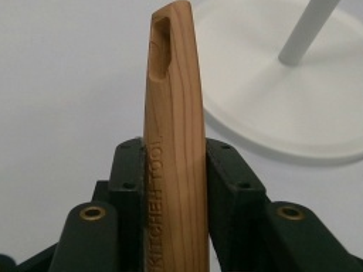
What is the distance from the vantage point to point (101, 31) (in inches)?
11.83

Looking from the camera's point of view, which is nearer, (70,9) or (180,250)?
(180,250)

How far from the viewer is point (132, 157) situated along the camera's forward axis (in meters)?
0.09

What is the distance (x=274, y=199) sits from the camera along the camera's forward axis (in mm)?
228

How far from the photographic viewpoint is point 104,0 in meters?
0.33

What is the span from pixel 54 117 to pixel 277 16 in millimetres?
249

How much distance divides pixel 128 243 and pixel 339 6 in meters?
0.39

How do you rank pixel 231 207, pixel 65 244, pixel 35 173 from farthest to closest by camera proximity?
1. pixel 35 173
2. pixel 231 207
3. pixel 65 244

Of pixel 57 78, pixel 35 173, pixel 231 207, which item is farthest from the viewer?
pixel 57 78

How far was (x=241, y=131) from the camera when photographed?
9.67 inches

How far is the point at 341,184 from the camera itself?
0.799 feet

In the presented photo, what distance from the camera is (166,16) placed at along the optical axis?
9.8 centimetres

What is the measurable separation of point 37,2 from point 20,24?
38 mm

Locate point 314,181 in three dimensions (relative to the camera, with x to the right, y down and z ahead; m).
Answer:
(0.097, 0.034, 0.241)

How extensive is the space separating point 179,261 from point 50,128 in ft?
0.60

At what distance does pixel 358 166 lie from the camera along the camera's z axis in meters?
0.26

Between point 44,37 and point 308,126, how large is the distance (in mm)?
250

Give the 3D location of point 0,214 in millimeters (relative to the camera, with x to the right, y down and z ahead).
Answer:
(-121, 53, 190)

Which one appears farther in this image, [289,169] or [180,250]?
[289,169]

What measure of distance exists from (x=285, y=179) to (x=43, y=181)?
0.581 feet

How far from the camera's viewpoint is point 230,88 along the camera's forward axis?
10.66 inches

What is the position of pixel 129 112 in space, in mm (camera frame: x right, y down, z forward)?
(-43, -19, 252)
